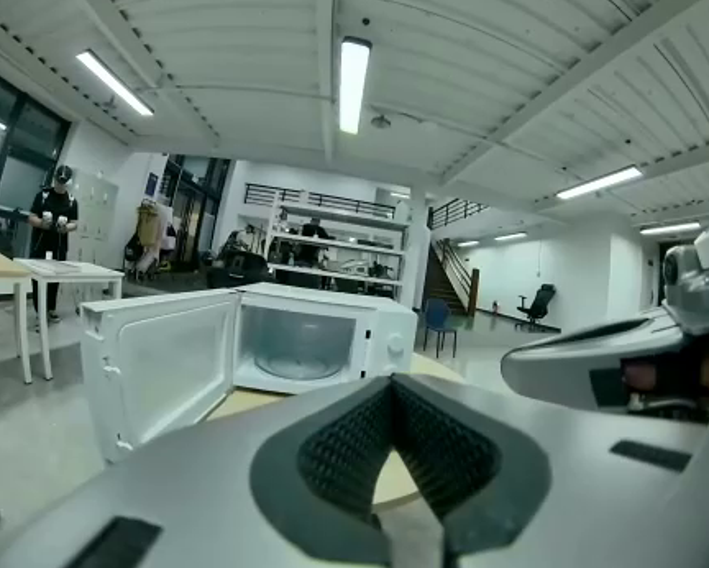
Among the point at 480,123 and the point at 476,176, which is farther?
the point at 476,176

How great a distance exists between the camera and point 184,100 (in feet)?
7.764

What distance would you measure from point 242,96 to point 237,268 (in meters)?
2.298

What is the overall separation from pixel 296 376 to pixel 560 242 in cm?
618.8

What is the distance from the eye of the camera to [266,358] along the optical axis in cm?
71.7

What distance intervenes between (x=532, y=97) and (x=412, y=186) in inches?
92.25

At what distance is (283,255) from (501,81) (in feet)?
11.195

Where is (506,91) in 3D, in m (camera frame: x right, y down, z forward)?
(1.367, -1.772, 1.612)

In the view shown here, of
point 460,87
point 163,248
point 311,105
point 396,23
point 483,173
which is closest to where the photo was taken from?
point 396,23

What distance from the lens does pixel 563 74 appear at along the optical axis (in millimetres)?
1164

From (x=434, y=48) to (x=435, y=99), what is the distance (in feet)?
2.173

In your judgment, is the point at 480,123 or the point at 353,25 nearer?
the point at 353,25

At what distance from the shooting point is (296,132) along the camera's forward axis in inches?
123.23

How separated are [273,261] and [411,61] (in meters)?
2.890

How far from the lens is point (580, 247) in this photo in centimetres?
390.9

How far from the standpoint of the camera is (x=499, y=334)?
169.68 inches

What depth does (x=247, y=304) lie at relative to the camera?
0.592m

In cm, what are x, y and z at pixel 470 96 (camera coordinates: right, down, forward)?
(109.0, -182.4, 183.4)

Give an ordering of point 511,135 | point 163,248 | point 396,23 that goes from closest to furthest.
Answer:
point 396,23 < point 511,135 < point 163,248

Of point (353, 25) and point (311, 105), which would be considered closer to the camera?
point (353, 25)

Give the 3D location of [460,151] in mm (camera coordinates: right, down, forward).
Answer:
(1450, -1836, 2944)

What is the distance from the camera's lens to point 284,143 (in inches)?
138.73

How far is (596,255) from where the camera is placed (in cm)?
352.8
